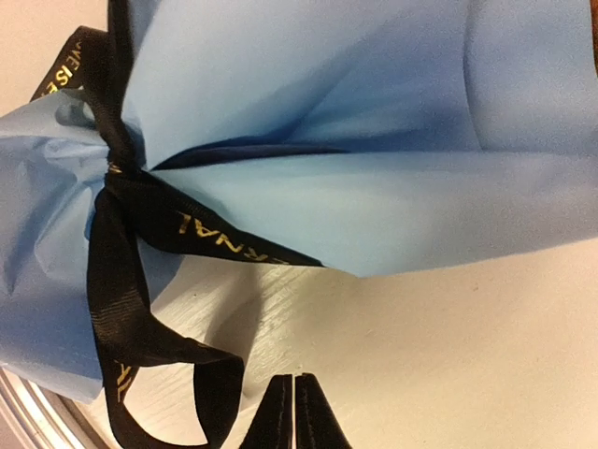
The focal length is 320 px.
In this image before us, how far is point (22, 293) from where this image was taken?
0.109 m

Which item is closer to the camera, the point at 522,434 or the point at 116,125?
the point at 116,125

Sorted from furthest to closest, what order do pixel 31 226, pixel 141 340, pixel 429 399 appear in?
pixel 429 399 > pixel 31 226 > pixel 141 340

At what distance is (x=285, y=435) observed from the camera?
62mm

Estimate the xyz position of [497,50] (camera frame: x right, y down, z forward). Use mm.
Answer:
(101, -85, 120)

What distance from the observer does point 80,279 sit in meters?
0.123

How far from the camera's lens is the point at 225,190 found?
3.60 inches

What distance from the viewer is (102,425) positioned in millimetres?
162

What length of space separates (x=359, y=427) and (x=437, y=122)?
0.493 feet

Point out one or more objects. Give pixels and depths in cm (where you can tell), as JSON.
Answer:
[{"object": "light blue paper", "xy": [327, 187]}, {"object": "black ribbon", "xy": [140, 318], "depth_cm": 8.6}]

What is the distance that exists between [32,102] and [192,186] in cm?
8.0

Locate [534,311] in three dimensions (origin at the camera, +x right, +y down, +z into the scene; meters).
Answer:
(0.124, 0.044, 0.128)

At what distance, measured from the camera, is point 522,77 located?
121 millimetres

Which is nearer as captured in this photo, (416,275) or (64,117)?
(64,117)

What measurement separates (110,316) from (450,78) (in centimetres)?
15.8

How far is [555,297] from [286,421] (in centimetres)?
15.1

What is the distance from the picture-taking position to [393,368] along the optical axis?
138 millimetres

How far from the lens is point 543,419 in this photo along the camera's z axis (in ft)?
0.415
